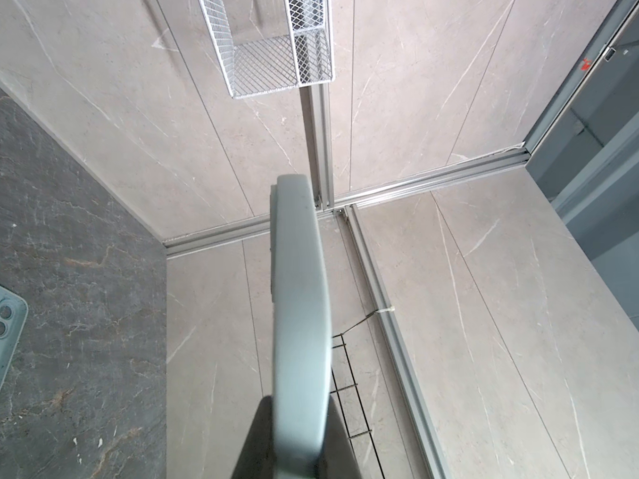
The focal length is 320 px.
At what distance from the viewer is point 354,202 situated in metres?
0.82

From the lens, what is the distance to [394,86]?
0.58 m

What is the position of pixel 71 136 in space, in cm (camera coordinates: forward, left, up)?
(48.4, 40.1, 15.6)

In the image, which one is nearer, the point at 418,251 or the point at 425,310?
the point at 425,310

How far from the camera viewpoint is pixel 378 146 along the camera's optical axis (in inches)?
27.70

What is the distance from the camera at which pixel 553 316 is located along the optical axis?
0.69 m

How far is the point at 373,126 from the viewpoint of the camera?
649 mm

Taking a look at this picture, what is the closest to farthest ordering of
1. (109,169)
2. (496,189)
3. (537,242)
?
(109,169), (537,242), (496,189)

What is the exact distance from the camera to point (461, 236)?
78.2cm

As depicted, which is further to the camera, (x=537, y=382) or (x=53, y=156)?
(x=537, y=382)

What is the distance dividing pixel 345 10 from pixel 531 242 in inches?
24.76

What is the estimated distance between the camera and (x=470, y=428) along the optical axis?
0.61 m

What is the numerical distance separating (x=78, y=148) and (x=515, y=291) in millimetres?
889

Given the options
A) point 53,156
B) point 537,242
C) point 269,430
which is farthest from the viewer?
point 537,242

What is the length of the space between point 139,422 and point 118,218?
338mm

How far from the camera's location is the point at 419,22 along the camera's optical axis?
493 millimetres

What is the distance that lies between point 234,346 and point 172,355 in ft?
0.46

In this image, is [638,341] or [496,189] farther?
[496,189]

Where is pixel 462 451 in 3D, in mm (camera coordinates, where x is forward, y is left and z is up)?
(595, -257, -358)

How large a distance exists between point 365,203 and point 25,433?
2.378 feet

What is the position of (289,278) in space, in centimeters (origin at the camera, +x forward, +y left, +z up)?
(6.9, 0.7, -0.8)

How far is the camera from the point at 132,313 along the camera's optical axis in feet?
1.81

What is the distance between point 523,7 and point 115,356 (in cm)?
82.9
